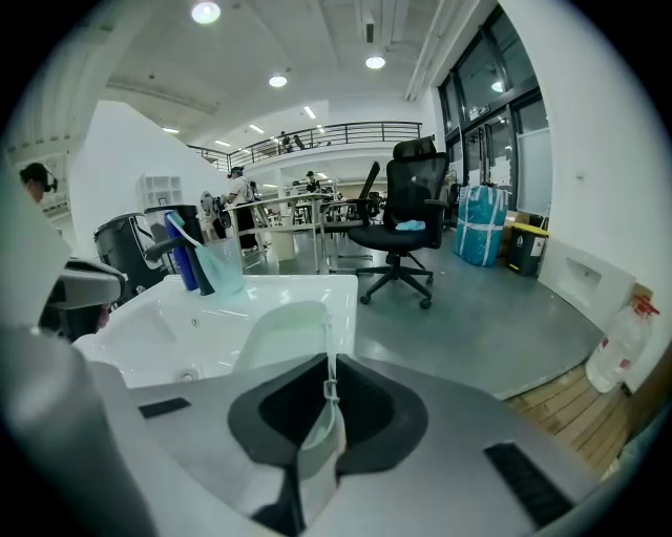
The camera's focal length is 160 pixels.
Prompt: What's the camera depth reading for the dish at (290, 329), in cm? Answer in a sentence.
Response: The dish at (290, 329) lies at roughly 17 centimeters from the camera.

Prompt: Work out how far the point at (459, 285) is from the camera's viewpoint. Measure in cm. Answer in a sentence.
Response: Looking through the camera, the point at (459, 285) is about 114 centimeters away.

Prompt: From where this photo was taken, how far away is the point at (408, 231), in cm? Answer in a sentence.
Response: The estimated depth of the point at (408, 231) from the camera is 90 centimeters.

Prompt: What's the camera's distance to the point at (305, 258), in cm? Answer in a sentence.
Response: The depth of the point at (305, 258) is 204 centimeters.

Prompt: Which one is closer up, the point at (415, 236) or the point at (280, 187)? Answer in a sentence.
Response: Of the point at (415, 236) and the point at (280, 187), the shallower in depth is the point at (415, 236).

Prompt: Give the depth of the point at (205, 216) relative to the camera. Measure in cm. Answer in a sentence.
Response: The camera depth at the point at (205, 216) is 295 centimeters.

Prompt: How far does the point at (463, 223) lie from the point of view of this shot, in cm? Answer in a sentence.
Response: From the viewpoint of this photo, the point at (463, 223) is 157 centimeters away.

